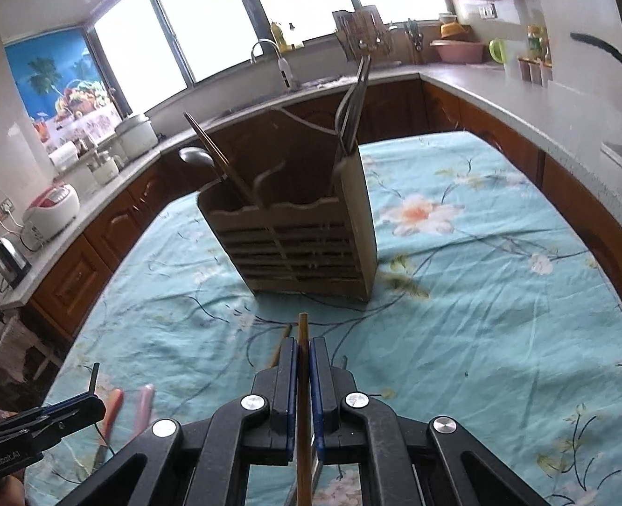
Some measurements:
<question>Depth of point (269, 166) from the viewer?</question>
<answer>0.257 metres</answer>
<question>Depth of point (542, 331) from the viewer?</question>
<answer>0.170 metres</answer>
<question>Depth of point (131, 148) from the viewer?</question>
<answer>1.464 metres</answer>
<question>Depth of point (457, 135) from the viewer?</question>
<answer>0.483 metres</answer>
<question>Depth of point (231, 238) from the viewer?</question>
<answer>0.259 metres</answer>
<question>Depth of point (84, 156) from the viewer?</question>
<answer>1.214 metres</answer>
